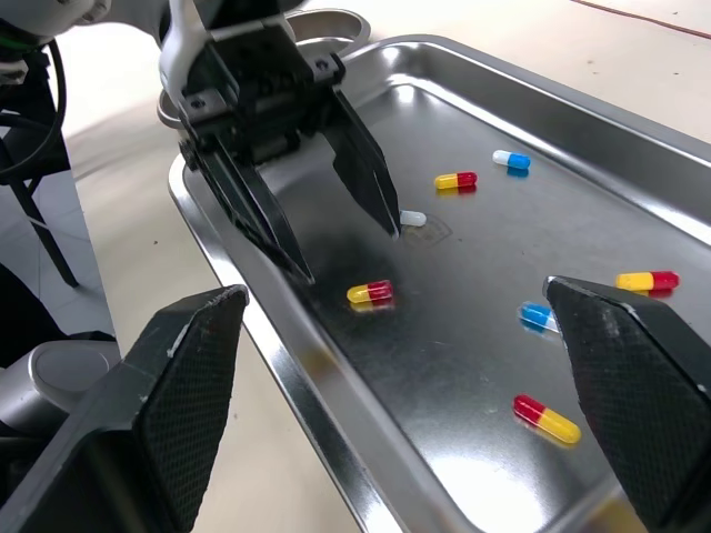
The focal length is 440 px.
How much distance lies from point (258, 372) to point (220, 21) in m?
0.148

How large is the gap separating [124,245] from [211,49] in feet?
0.480

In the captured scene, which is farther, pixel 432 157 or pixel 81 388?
pixel 81 388

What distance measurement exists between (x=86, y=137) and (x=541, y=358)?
1.304 feet

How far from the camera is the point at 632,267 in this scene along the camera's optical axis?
7.32 inches

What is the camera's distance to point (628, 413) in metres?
0.073

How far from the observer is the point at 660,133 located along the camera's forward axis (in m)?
0.200

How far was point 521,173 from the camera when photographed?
0.770 feet

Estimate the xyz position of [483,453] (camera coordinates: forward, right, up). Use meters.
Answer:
(0.153, 0.045, -0.067)

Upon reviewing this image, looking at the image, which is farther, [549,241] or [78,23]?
[78,23]

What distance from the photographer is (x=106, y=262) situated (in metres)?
0.261

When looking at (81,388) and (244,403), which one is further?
(81,388)

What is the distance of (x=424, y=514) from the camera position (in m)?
0.138

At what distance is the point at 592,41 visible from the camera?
0.967 ft

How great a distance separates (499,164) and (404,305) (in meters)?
0.104

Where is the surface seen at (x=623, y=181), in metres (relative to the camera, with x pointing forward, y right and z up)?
(0.212, 0.132, 0.042)

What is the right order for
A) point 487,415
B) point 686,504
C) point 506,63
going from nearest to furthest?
point 686,504
point 487,415
point 506,63

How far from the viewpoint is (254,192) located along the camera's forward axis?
0.181 meters

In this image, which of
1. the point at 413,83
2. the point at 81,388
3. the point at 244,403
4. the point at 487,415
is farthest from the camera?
the point at 81,388

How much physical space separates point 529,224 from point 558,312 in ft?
0.421

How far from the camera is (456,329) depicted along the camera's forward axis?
7.33 inches

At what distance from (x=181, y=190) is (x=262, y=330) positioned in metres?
0.121

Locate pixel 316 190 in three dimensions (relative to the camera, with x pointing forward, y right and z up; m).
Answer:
(0.264, -0.024, 0.046)
